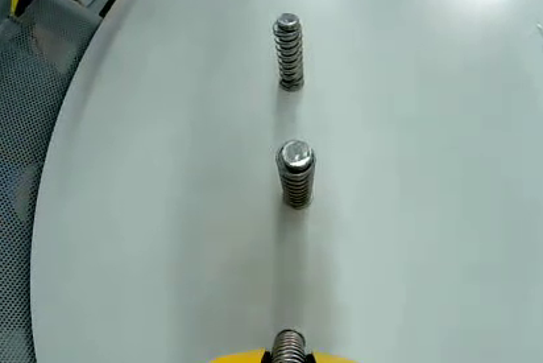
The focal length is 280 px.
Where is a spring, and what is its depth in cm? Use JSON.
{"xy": [287, 24], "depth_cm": 11.9}
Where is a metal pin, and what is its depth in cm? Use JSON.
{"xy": [297, 159], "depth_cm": 10.3}
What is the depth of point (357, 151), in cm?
16.4
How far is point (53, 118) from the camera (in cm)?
21.0
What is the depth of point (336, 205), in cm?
15.9
